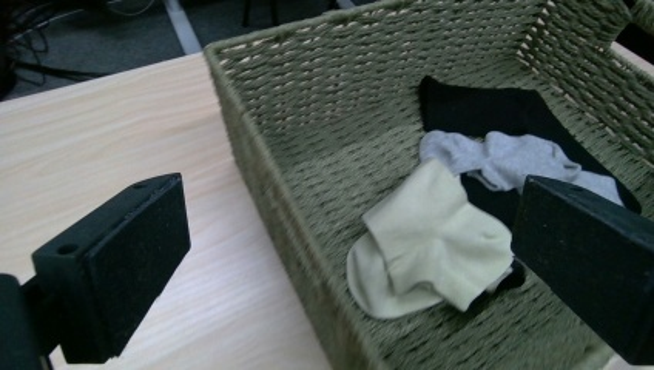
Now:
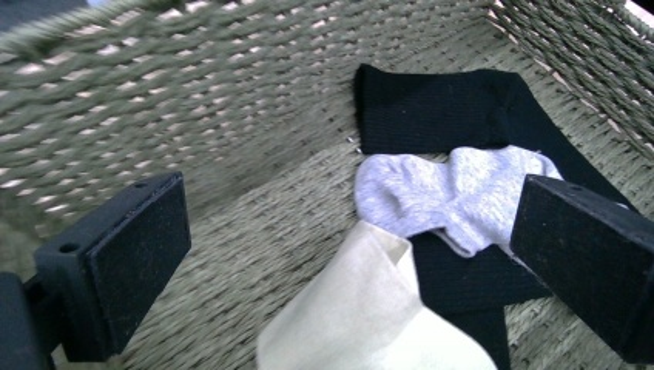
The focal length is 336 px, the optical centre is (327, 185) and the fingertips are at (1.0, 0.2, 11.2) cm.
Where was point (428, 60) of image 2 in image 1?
[471, 80]
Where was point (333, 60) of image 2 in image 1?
[409, 70]
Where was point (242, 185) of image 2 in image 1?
[344, 142]
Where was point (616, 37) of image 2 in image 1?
[606, 68]
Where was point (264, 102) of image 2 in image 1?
[364, 91]
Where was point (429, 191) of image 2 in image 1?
[471, 153]
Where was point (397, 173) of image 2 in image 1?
[449, 139]
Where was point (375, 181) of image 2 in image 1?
[435, 143]
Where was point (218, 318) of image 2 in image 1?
[331, 212]
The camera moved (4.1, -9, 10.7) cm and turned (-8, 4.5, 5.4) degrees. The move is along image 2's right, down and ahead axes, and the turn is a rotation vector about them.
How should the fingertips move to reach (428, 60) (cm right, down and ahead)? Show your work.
Match in image 1: (471, 80)
Lens distortion: small
With the camera's turn undone = (471, 80) rotated by (8, -4.5, -5.4) degrees = (435, 17)
Disparity in y = 17 - 60 = -43 px
Pixels from centre = 17 - 185 = -168 px
Depth = (focal length · move down - pixels from centre · move ahead) / disparity = (336 · (-9) - (-168) · 10.7) / (-43) = (-3024 - (-1797.6)) / (-43) = -1226.4 / (-43) = 28.5 cm
Right of the camera = (x - centre x) · depth / focal length = (428 - 327) · 28.5 / 336 = 8.6 cm
Down from the camera = (y - centre y) · depth / focal length = (60 - 185) · 28.5 / 336 = -10.6 cm
Offset = (right, down, depth) - fingertips = (8.6, -10.6, 28.5) - (1.0, 0.2, 11.2) = (7.6, -10.8, 17.3) cm
Would closing now pinch that exact spot? no
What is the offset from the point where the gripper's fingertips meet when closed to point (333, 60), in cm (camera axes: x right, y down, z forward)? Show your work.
Match in image 1: (409, 70)
Lens distortion: small
With the camera's turn undone = (409, 70) rotated by (8, -4.5, -5.4) degrees = (372, 10)
Disparity in y = 10 - 60 = -50 px
Pixels from centre = 10 - 185 = -175 px
Depth = (focal length · move down - pixels from centre · move ahead) / disparity = (336 · (-9) - (-175) · 10.7) / (-50) = (-3024 - (-1872.5)) / (-50) = -1151.5 / (-50) = 23.0 cm
Right of the camera = (x - centre x) · depth / focal length = (333 - 327) · 23.0 / 336 = 0.4 cm
Down from the camera = (y - centre y) · depth / focal length = (60 - 185) · 23.0 / 336 = -8.6 cm
Offset = (right, down, depth) - fingertips = (0.4, -8.6, 23.0) - (1.0, 0.2, 11.2) = (-0.6, -8.8, 11.8) cm
Would closing now pinch that exact spot? no
